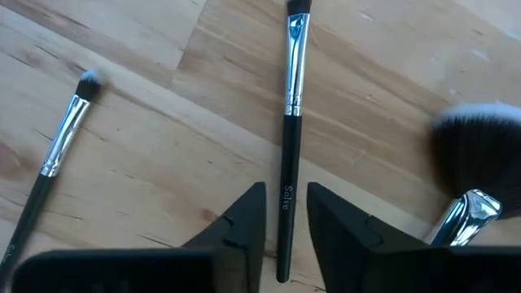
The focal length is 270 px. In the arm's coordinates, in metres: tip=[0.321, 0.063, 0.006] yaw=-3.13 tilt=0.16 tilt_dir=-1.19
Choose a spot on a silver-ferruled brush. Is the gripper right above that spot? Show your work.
Silver-ferruled brush: at (291, 122)
Going straight down, the gripper lands at: (290, 182)
Gap right in the image ≈ -0.001 m
Gap up in the image ≈ 0.028 m
Image right, in the arm's axes = (cos(yaw), sin(yaw)) = (cos(-3.13), sin(-3.13)) = (-1.000, -0.012)
Image up, in the arm's axes = (-sin(yaw), cos(yaw)) = (0.012, -1.000)
Move = gap right × image right + gap up × image up = -0.001 × (-1.000, -0.012) + 0.028 × (0.012, -1.000) = (0.001, -0.028) m
Target = tip + move = (0.321, 0.063) + (0.001, -0.028) = (0.322, 0.035) m
Length of the move = √(0.001² + (-0.028)²) = 0.028 m
Lined up (within 0.02 m)? 0.028 ≥ 0.02, so no
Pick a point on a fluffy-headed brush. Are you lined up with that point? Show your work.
Fluffy-headed brush: at (477, 155)
Going straight down, the gripper lands at: (290, 182)
Gap right in the image ≈ 0.080 m
Gap up in the image ≈ 0.015 m
Image right, in the arm's axes = (cos(yaw), sin(yaw)) = (cos(-3.13), sin(-3.13)) = (-1.000, -0.012)
Image up, in the arm's axes = (-sin(yaw), cos(yaw)) = (0.012, -1.000)
Move = gap right × image right + gap up × image up = 0.080 × (-1.000, -0.012) + 0.015 × (0.012, -1.000) = (-0.080, -0.016) m
Target = tip + move = (0.321, 0.063) + (-0.080, -0.016) = (0.241, 0.047) m
Length of the move = √((-0.080)² + (-0.016)²) = 0.082 m
Lined up (within 0.02 m)? 0.082 ≥ 0.02, so no
